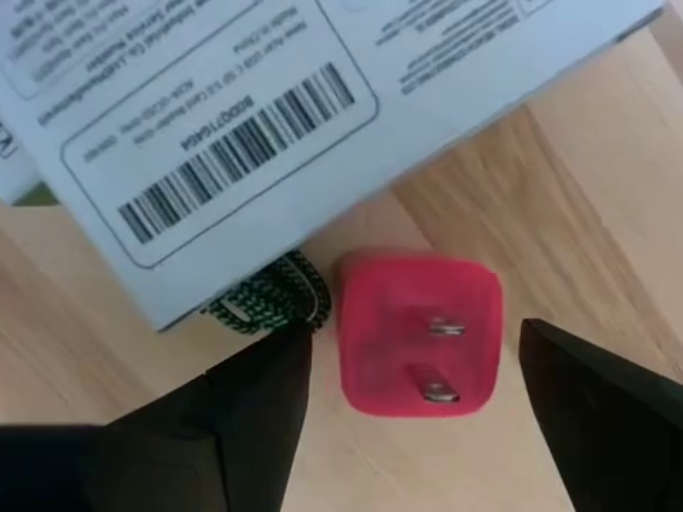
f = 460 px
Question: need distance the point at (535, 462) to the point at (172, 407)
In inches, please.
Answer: 4.6 in

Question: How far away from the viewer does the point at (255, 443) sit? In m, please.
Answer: 0.072 m

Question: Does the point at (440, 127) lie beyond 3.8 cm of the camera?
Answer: Yes

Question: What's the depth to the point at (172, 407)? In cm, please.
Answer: 6.7 cm

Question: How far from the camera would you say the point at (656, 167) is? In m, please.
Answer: 0.132 m

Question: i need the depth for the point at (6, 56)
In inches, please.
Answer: 2.5 in

